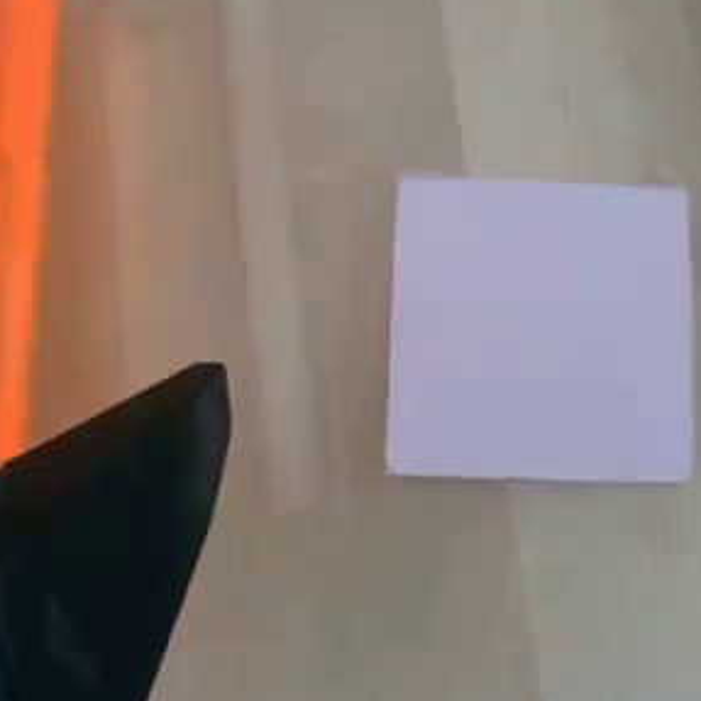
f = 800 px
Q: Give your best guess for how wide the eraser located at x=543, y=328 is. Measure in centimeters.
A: 7.9
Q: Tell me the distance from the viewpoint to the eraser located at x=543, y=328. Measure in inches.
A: 8.1
